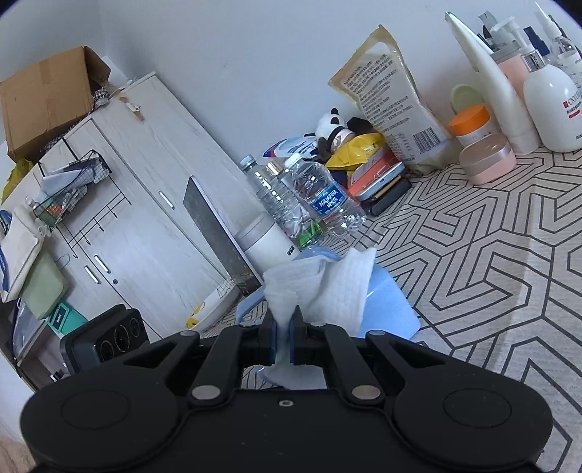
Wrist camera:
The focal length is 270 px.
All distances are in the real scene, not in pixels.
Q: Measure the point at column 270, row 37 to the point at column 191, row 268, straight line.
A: 856 mm
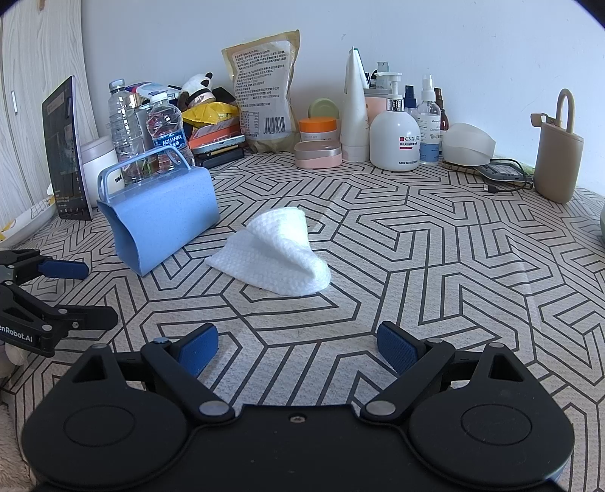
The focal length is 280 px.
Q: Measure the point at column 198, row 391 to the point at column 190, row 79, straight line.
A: 654 mm
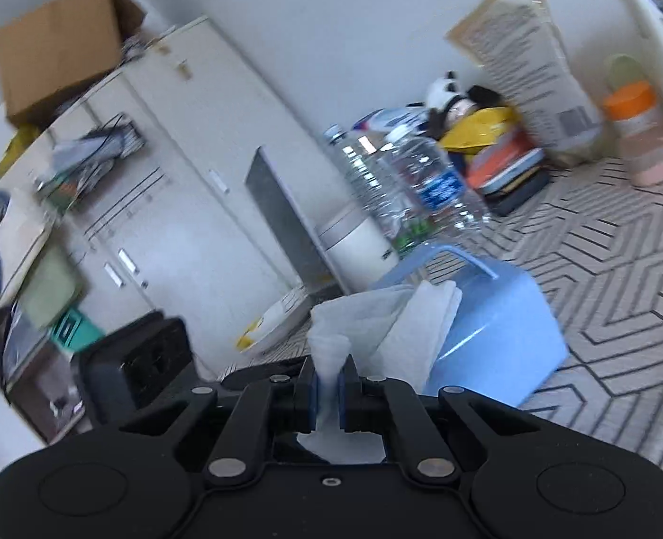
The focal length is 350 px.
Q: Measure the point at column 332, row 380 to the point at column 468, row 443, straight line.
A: 60 mm
